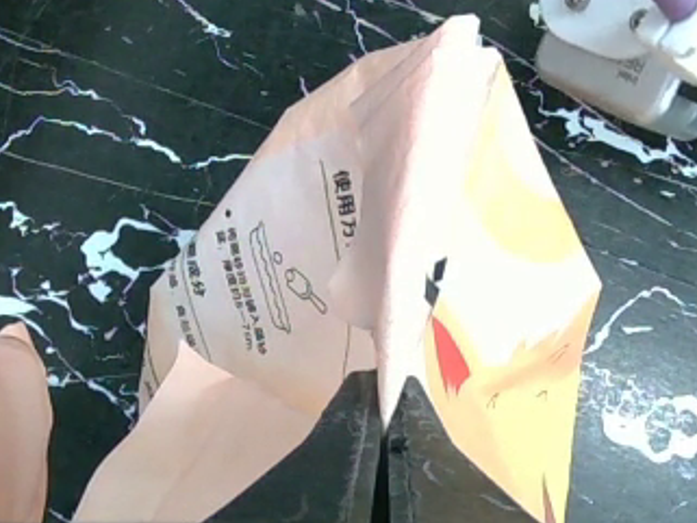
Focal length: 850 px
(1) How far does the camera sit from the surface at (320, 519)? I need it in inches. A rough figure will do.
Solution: 3 inches
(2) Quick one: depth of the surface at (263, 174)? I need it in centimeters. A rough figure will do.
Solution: 19 centimeters
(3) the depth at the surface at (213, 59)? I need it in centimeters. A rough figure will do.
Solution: 31 centimeters
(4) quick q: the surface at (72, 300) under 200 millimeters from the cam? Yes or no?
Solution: no
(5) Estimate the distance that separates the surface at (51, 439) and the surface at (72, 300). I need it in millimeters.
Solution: 48 millimeters
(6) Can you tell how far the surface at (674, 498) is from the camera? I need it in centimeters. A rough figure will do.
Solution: 29 centimeters
